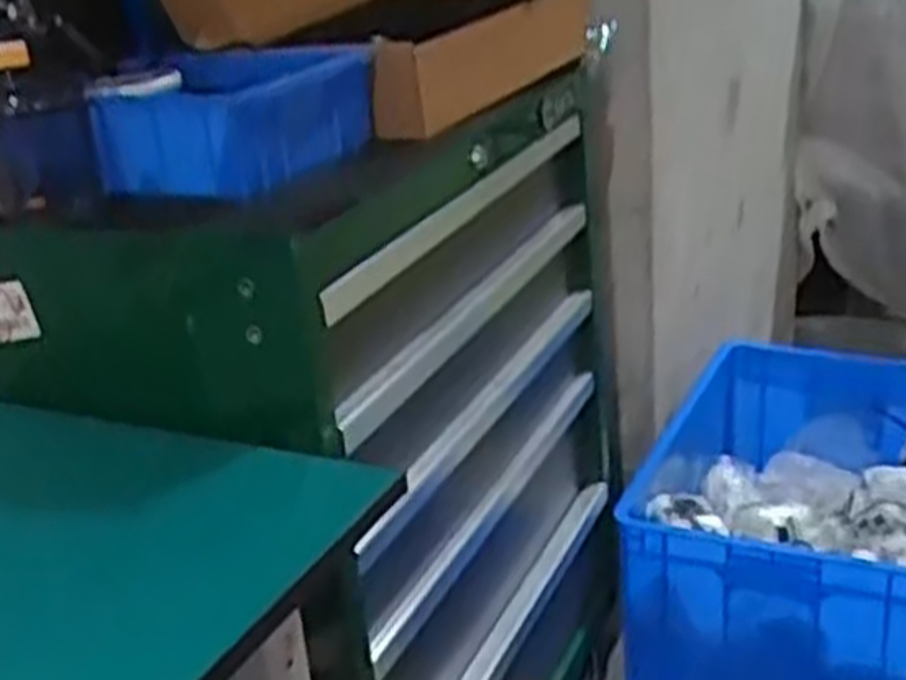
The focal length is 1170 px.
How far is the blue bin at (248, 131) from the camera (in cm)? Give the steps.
Edges: (91, 131), (371, 118)
True span ≈ 24.5 cm
Span in pixels = √((371 - 91)² + (131 - 118)²) = 280 px
Depth = focal length · true span / span in pixels = 1170 · 24.5 / 280 = 102.4 cm
